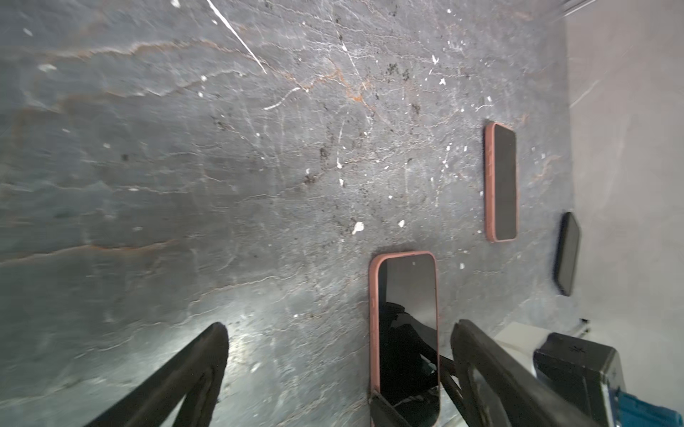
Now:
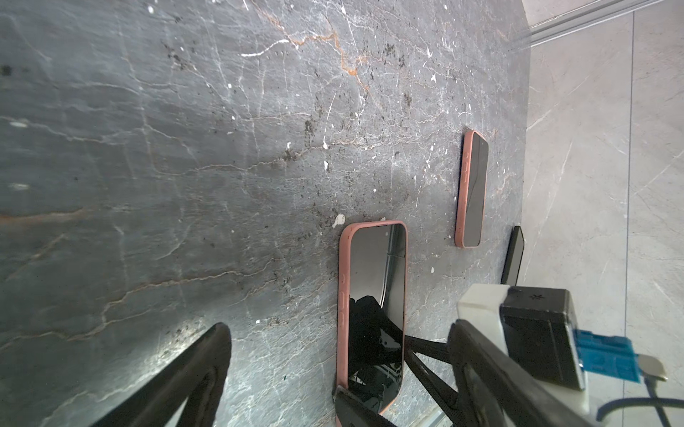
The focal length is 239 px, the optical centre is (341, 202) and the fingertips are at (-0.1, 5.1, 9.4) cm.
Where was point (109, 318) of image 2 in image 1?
[192, 313]
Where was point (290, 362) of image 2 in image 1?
[326, 350]
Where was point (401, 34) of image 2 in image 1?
[403, 51]
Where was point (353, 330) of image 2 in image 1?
[383, 336]
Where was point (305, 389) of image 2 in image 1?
[341, 374]
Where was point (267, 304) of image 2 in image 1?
[302, 301]
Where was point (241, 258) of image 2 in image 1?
[278, 265]
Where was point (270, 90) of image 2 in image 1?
[288, 130]
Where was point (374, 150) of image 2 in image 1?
[386, 161]
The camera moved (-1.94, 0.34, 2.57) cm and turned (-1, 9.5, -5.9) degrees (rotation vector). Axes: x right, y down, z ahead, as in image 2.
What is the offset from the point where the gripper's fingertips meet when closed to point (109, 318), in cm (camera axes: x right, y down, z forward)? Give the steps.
In image 1: (192, 313)
Lens distortion: small, but non-square pixels can throw off triangulation
Estimated depth: about 9.3 cm
Right of the camera: about -9.0 cm
Down from the camera: about 4.2 cm
From the fingertips = (right, down, depth) - fingertips = (-9.0, 4.2, 9.3) - (-0.1, 5.1, 9.4) = (-8.9, -0.9, -0.1) cm
Is that point where the fingertips would close? no
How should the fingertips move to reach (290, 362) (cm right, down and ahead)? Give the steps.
In image 1: (326, 350)
Lens distortion: small
With the camera's turn undone = (326, 350) rotated by (1, -9.5, 5.9) degrees = (270, 344)
Parallax in x = 270 - 290 = -20 px
Pixels from centre = 270 - 341 = -71 px
Depth = (focal length * move right - pixels from centre * move ahead) / parallax = (239 * (-1.94) - (-71) * 2.57) / (-20) = (-463.66 - (-182.47)) / (-20) = -281.19 / (-20) = 14.1 cm
Right of the camera: about -3.0 cm
Down from the camera: about 8.8 cm
From the fingertips = (right, down, depth) - fingertips = (-3.0, 8.8, 14.1) - (-0.1, 5.1, 9.4) = (-2.9, 3.7, 4.7) cm
Is that point where the fingertips would close? no
